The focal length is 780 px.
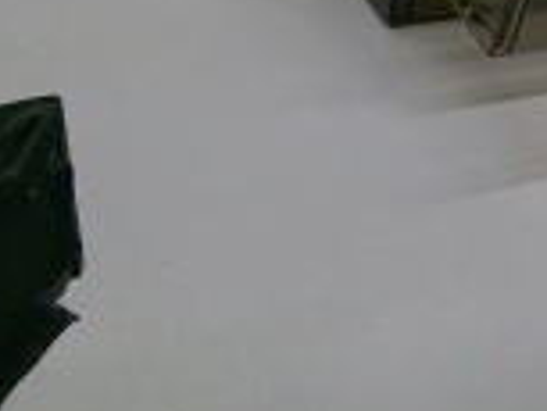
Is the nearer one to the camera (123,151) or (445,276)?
(445,276)

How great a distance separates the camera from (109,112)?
260mm

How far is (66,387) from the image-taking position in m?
0.19

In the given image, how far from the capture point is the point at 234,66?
0.923ft

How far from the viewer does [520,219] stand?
0.769ft

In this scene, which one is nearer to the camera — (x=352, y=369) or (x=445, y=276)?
(x=352, y=369)

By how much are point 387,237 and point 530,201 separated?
5.1 centimetres

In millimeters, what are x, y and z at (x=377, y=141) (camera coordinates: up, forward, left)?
(21, 256, -35)

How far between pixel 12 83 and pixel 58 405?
0.396 feet

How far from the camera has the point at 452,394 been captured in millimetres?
192

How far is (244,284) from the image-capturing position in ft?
0.70

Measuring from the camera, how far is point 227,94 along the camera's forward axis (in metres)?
0.27

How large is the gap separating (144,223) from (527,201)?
0.12m

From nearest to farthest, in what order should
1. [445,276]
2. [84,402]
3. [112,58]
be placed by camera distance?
1. [84,402]
2. [445,276]
3. [112,58]

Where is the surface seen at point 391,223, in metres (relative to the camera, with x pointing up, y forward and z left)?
(-0.005, 0.231, -0.035)

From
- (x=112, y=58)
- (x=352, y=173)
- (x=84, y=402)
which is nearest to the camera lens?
(x=84, y=402)

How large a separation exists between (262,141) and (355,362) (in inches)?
3.36

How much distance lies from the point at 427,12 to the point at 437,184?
0.311ft

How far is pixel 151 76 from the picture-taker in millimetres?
274

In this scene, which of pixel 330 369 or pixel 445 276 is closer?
pixel 330 369

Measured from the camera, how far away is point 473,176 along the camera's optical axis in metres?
0.25

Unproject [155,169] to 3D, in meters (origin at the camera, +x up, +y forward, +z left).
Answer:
(0.011, 0.242, 0.035)

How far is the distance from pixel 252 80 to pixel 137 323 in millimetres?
106
